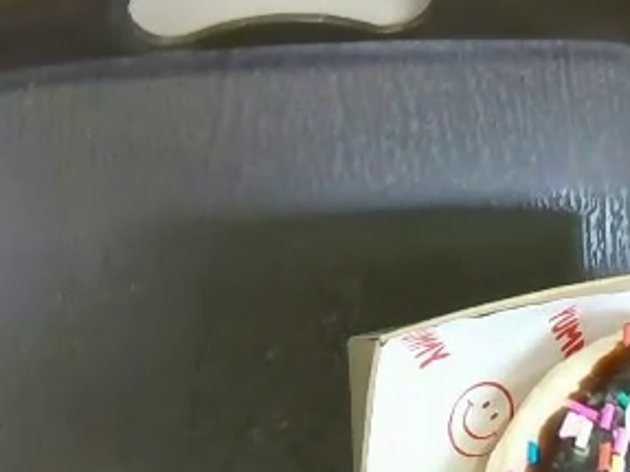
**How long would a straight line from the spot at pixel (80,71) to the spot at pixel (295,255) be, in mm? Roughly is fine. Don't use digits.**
Eighty-four millimetres

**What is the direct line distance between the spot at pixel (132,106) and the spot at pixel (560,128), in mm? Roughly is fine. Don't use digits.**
One hundred thirty millimetres

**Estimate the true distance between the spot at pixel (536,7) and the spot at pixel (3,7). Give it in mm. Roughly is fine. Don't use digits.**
One hundred fifty-one millimetres

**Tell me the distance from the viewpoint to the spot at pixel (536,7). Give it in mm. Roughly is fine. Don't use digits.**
Two hundred twenty-three millimetres

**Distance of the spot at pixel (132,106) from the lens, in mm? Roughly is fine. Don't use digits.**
Two hundred twenty-seven millimetres

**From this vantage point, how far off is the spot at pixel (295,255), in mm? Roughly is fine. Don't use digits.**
Two hundred thirty-five millimetres

